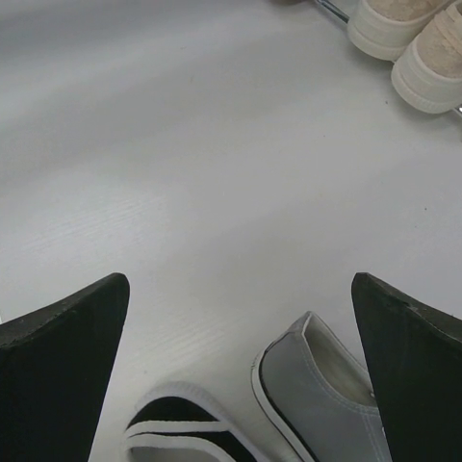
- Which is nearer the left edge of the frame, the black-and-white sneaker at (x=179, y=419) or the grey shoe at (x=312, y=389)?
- the black-and-white sneaker
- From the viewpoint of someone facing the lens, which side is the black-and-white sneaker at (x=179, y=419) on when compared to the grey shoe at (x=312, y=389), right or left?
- right
